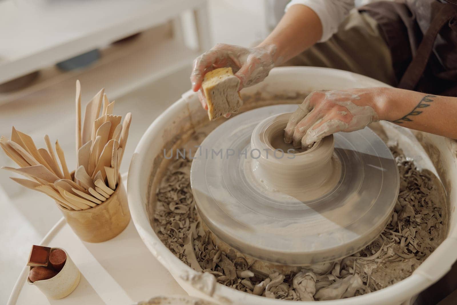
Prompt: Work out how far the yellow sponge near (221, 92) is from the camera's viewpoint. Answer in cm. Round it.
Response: About 74 cm from the camera.

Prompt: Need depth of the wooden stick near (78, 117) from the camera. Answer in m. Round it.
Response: The wooden stick near (78, 117) sits about 0.80 m away.

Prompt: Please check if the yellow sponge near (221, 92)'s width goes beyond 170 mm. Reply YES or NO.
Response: NO.

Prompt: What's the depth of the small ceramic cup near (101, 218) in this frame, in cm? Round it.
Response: Roughly 78 cm from the viewpoint.

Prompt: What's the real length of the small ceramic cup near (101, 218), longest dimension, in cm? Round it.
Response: Approximately 9 cm.

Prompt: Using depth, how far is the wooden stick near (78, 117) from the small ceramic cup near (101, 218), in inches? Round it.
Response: Somewhere around 6 in.

